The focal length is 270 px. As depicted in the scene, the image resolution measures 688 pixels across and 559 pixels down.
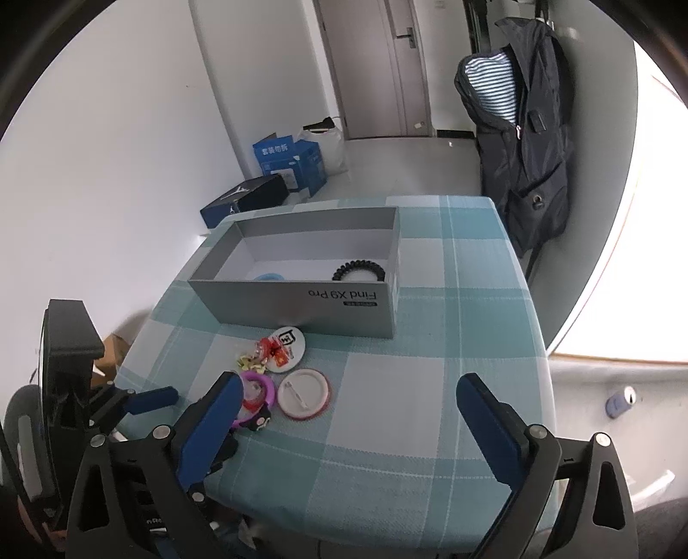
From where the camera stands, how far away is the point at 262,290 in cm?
19.5

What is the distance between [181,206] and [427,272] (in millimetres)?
1119

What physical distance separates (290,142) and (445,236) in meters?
1.23

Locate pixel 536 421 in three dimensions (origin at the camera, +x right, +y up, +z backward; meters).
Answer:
(0.125, -0.083, -0.133)

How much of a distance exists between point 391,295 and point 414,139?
92.28 inches

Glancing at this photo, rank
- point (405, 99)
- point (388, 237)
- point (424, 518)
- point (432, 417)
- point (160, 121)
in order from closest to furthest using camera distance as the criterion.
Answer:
point (424, 518) < point (432, 417) < point (388, 237) < point (160, 121) < point (405, 99)

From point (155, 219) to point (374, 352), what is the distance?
1077 millimetres

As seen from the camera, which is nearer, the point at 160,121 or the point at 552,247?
the point at 552,247

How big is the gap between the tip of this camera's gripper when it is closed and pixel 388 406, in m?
0.06

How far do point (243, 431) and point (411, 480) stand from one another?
0.418 ft

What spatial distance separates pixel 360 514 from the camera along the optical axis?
0.12m

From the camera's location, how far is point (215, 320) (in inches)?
10.21

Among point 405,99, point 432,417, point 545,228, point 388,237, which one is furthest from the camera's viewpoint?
point 405,99

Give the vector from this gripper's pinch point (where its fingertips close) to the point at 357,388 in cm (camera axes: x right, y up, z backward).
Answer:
(0.3, -2.9, -5.7)

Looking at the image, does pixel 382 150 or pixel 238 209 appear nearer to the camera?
pixel 238 209

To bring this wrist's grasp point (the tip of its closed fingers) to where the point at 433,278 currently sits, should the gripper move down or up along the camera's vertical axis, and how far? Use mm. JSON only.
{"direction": "up", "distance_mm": 55}

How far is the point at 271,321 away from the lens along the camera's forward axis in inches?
8.96

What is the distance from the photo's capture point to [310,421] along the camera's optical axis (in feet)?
0.57

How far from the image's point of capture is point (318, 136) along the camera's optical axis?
4.385 ft

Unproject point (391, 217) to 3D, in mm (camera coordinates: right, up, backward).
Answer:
(36, 73, -231)

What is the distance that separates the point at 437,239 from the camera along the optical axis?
0.916 feet

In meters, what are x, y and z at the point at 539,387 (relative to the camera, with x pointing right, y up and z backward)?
(0.135, -0.064, -0.148)

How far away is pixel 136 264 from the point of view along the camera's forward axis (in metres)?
0.77

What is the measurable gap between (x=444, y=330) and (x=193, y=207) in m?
1.19

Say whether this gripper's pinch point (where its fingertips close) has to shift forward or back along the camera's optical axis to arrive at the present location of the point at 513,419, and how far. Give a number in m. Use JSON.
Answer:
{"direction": "back", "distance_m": 0.059}

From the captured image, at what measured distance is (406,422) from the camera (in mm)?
161
